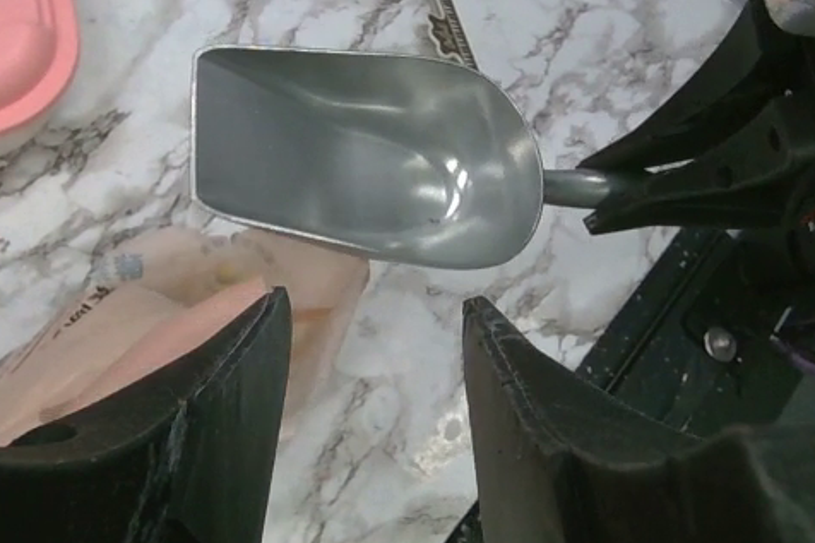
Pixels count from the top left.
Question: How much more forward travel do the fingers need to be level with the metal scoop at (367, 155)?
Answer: Approximately 11.4 cm.

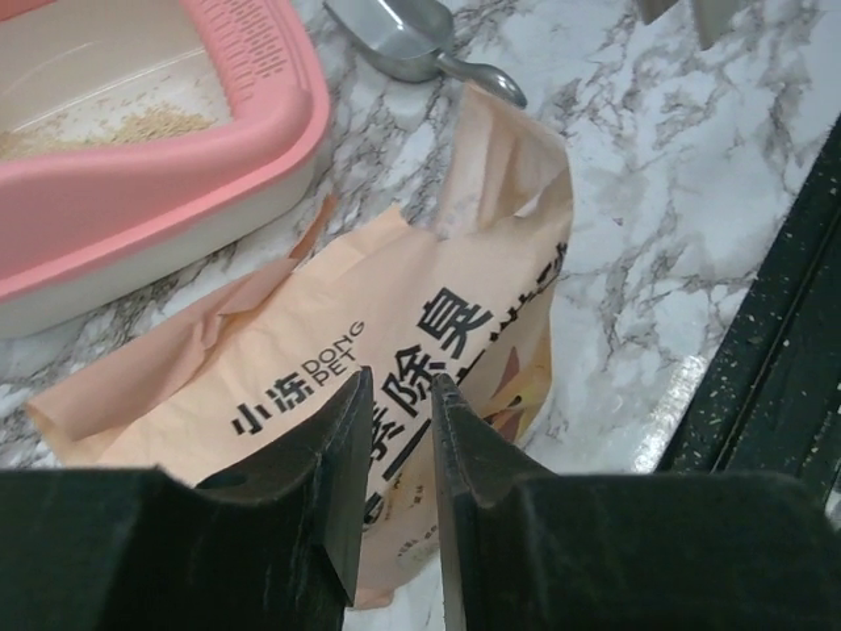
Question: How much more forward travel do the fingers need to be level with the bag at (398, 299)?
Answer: Approximately 6.1 cm.

